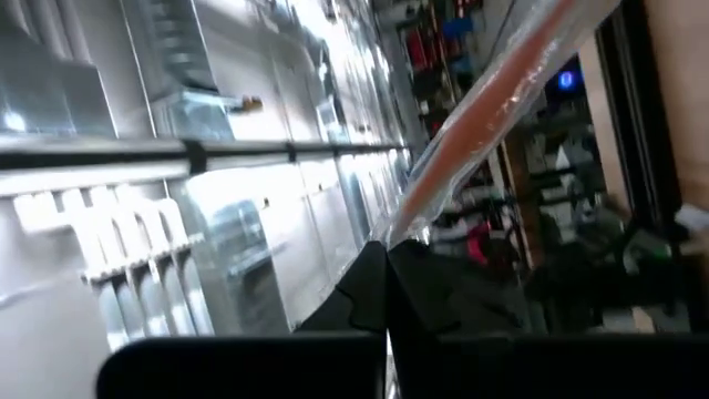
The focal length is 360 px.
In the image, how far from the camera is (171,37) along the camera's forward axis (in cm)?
254.6

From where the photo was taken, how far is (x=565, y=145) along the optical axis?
279.4 cm

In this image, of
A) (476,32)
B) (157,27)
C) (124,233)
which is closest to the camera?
(124,233)

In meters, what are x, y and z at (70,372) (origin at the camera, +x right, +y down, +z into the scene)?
(-1.511, 0.939, 1.909)

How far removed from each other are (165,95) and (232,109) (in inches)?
28.55

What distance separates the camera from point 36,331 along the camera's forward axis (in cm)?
181.3

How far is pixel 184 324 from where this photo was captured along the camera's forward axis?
80.80 inches

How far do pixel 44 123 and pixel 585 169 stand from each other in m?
3.10

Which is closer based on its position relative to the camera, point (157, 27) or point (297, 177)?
point (157, 27)

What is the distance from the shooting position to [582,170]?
2608 millimetres

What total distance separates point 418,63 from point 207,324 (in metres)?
5.03

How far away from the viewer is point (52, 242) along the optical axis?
1964mm

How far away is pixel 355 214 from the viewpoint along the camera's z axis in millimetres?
5477

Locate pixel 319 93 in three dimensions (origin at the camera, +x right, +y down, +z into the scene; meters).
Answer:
(-0.483, -1.508, 5.229)

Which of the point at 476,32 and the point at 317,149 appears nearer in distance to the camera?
the point at 317,149

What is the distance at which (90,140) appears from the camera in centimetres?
140.7

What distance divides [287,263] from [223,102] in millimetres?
1814
